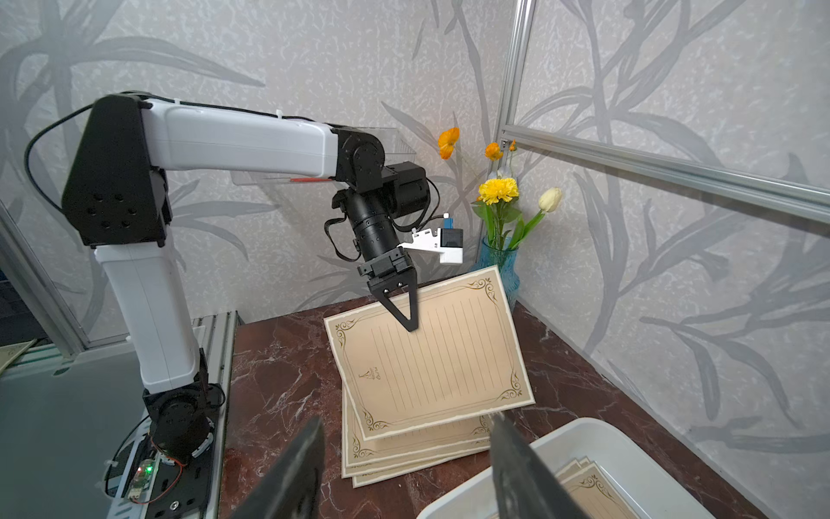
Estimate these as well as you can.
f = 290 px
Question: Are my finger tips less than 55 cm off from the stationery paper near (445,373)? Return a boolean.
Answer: true

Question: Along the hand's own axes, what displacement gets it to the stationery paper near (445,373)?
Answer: 5.3 cm to the right, then 22.9 cm down, then 24.0 cm forward

